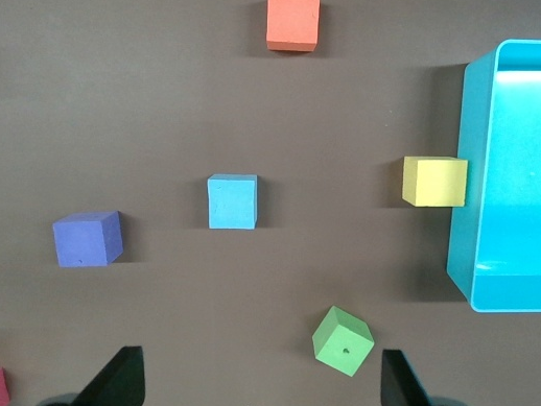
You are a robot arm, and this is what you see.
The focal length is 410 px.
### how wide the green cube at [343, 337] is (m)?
0.080 metres, roughly.

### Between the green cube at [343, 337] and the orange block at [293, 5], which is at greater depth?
The more distant is the green cube.

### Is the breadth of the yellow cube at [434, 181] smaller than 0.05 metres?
no

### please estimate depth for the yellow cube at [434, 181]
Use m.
Depth: 0.508 metres.

